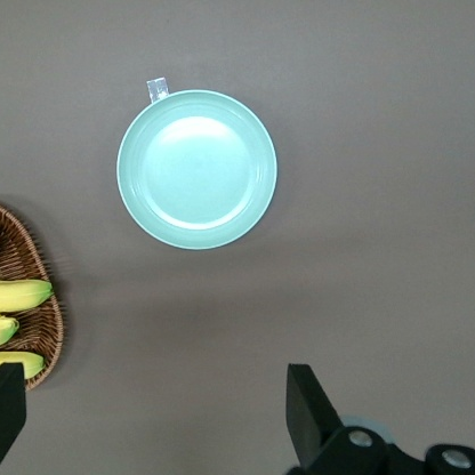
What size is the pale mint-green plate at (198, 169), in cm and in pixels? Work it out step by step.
Real size: about 19.7 cm
Edges: (196, 90), (196, 248)
Apparent size = 248 - 90 = 158 px
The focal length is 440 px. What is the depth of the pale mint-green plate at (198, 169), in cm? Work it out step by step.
Distance from the camera = focal length * real size / apparent size = 440 * 19.7 / 158 = 54.9 cm
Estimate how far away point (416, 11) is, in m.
0.54
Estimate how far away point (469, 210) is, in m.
0.56
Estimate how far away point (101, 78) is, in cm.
56.5
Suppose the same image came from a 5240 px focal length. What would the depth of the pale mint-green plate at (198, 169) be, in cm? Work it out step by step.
Distance from the camera = focal length * real size / apparent size = 5240 * 19.7 / 158 = 653.3 cm
